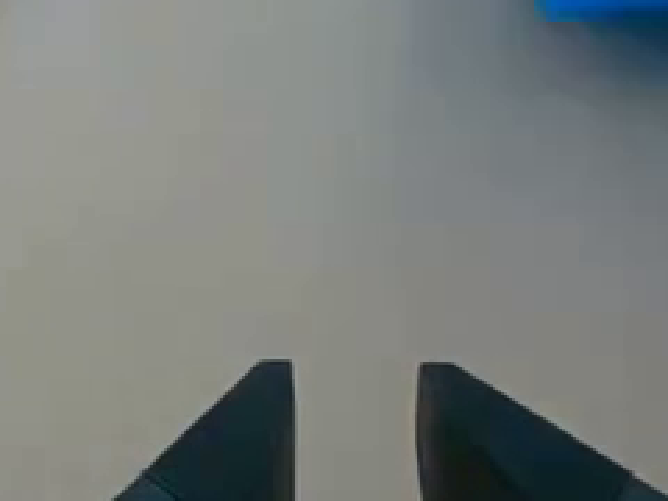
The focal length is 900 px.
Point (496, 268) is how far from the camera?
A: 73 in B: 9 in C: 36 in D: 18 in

B: 9 in

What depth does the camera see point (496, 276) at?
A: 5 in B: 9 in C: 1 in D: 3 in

B: 9 in

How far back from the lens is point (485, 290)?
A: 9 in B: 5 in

A: 9 in

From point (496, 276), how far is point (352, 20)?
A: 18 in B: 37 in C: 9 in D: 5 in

D: 5 in

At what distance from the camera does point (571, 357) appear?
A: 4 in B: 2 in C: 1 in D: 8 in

D: 8 in

